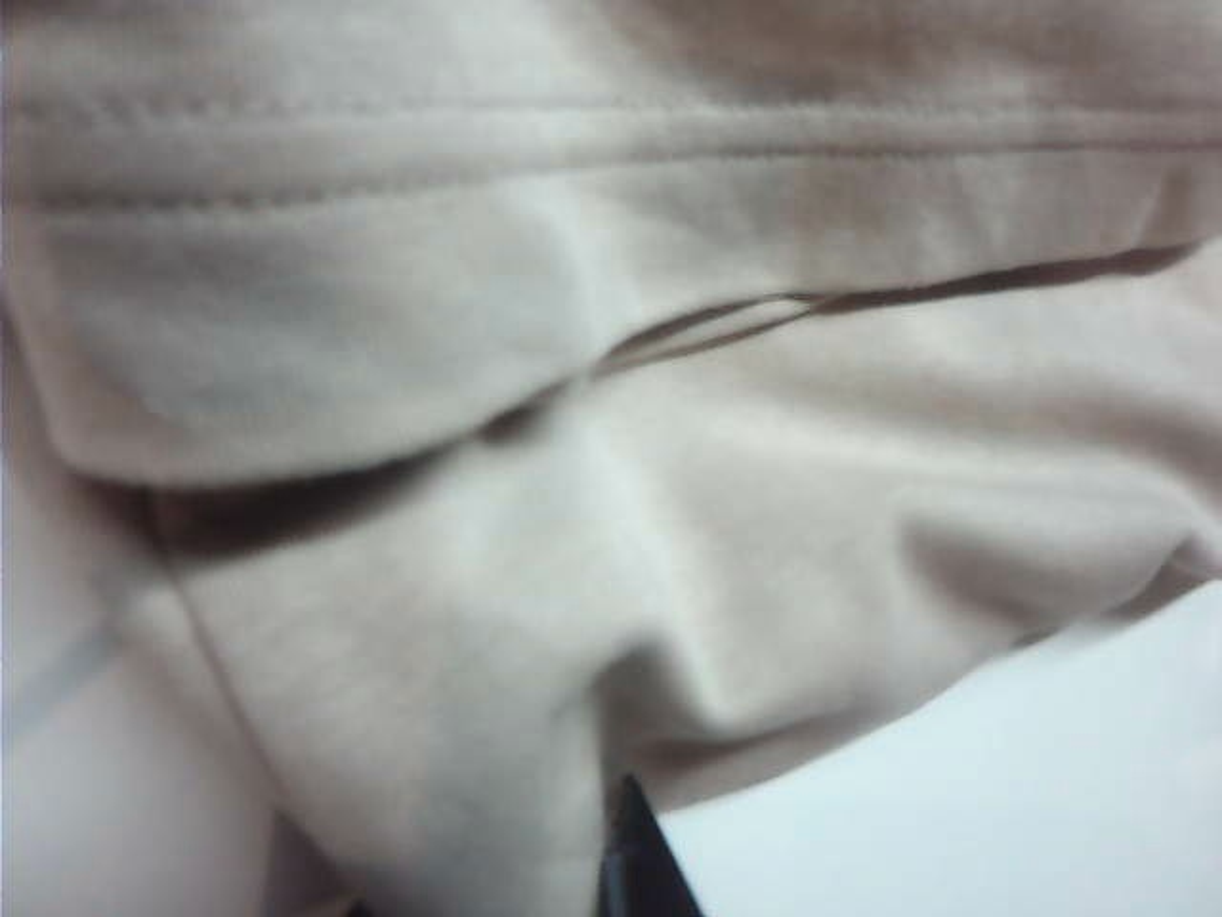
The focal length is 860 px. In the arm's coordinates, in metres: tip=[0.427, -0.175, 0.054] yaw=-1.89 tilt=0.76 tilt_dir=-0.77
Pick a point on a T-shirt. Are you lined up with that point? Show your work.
T-shirt: at (629, 572)
Spot straight below the gripper: (542, 808)
Gap right in the picture ≈ 0.008 m
Gap up in the picture ≈ 0.026 m
Picture right, in the arm's axes = (cos(yaw), sin(yaw)) = (cos(-1.89), sin(-1.89)) = (-0.314, -0.949)
Picture up, in the arm's axes = (-sin(yaw), cos(yaw)) = (0.949, -0.314)
Move = gap right * picture right + gap up * picture up = 0.008 * (-0.314, -0.949) + 0.026 * (0.949, -0.314) = (0.022, -0.016) m
New position = tip + move = (0.427, -0.175) + (0.022, -0.016) = (0.449, -0.191) m
Length of the move = sqrt(0.022^2 + (-0.016)^2) = 0.027 m
Lined up (within 0.02 m)? 0.027 >= 0.02, so no
